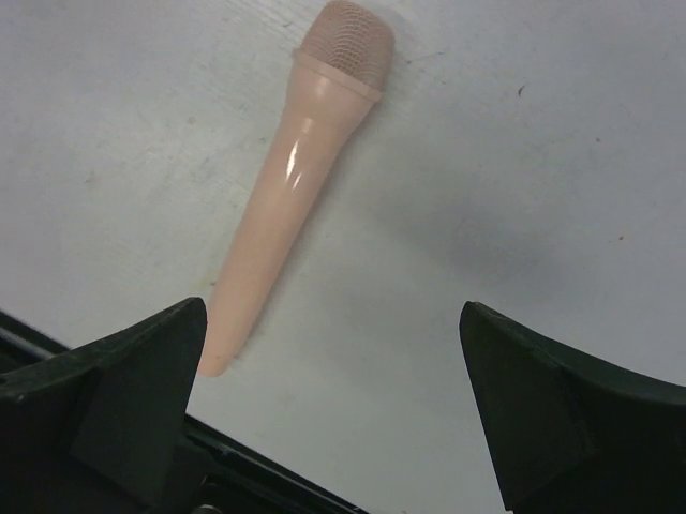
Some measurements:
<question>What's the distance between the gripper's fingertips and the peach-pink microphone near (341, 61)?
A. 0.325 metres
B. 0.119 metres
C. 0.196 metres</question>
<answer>B</answer>
